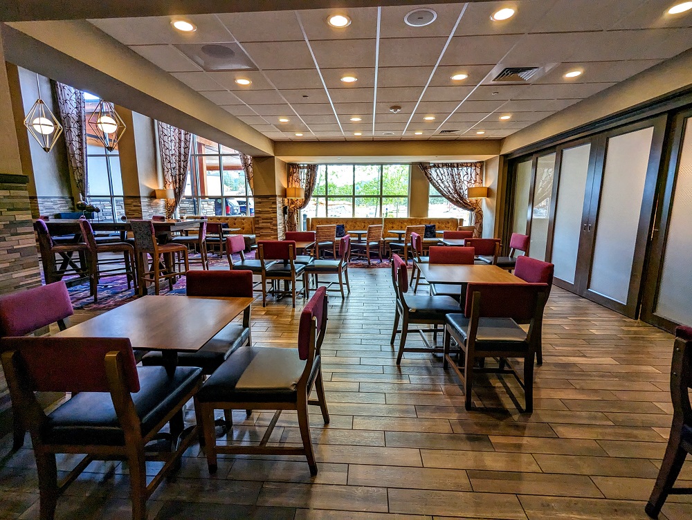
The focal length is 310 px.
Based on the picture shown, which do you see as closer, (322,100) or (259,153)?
(322,100)

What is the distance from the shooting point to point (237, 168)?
10.1 meters

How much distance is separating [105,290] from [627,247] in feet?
24.2

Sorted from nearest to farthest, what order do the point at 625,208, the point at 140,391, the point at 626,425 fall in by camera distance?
the point at 140,391 → the point at 626,425 → the point at 625,208

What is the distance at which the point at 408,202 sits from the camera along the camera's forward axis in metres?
9.45

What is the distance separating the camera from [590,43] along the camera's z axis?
111 inches

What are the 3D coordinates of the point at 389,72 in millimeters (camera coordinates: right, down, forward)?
(485, -2109, 3514)

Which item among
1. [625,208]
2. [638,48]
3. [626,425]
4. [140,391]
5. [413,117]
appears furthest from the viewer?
[413,117]

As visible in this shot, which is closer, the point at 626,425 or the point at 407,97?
the point at 626,425

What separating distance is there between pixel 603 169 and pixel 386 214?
590cm

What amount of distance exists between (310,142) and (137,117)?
210 inches

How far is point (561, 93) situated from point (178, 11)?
178 inches

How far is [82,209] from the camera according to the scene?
5.62m

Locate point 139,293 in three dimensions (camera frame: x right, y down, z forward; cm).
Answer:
(-308, 50, 467)

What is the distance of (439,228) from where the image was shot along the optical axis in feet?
29.5

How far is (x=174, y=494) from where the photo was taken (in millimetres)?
1463

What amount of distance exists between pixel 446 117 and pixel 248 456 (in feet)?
18.0

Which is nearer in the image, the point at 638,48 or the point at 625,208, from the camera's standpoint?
the point at 638,48

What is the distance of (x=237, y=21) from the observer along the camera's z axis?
8.23ft

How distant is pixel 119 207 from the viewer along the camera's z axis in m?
9.60

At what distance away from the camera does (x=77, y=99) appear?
866cm

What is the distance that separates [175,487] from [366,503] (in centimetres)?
91

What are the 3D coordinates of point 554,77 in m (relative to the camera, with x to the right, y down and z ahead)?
(2.40, -2.10, 3.60)
